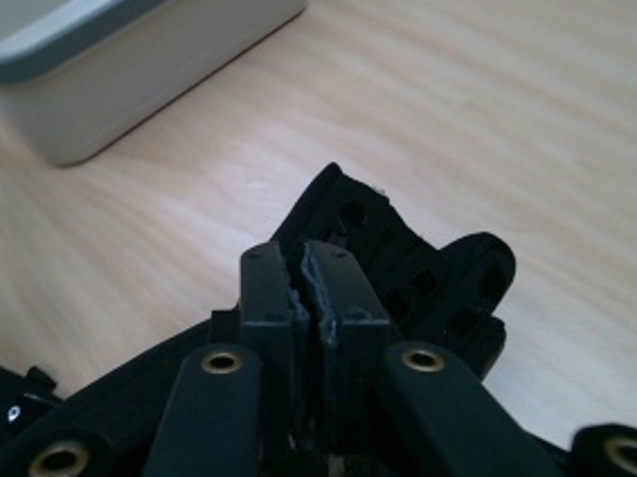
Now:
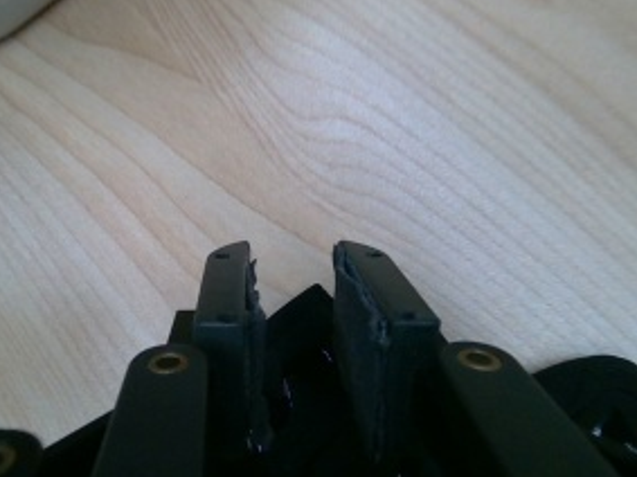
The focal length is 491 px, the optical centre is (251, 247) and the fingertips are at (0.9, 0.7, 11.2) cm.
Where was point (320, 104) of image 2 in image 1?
[252, 175]
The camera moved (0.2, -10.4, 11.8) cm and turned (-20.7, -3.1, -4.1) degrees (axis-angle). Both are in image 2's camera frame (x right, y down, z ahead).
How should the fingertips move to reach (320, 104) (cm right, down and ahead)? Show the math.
In image 1: (252, 175)
Lens distortion: small
Without the rotation = (252, 175) rotated by (20.7, 3.1, 4.1) degrees = (294, -25)
Disparity in y = -25 − 104 = -129 px
Pixels from centre = -25 − 247 = -272 px
Depth = (focal length × move down − pixels from centre × move ahead) ÷ disparity = (491 × (-10.4) − (-272) × 11.8) ÷ (-129) = (-5106.4 − (-3209.6)) ÷ (-129) = -1896.8 ÷ (-129) = 14.7 cm
Right of the camera = (x − centre x) × depth ÷ focal length = (320 − 251) × 14.7 ÷ 491 = 2.1 cm
Down from the camera = (y − centre y) × depth ÷ focal length = (104 − 247) × 14.7 ÷ 491 = -4.3 cm
Offset = (right, down, depth) − fingertips = (2.1, -4.3, 14.7) − (0.9, 0.7, 11.2) = (1.2, -5.0, 3.5) cm
If I closed now, would that point be between the fingertips? no
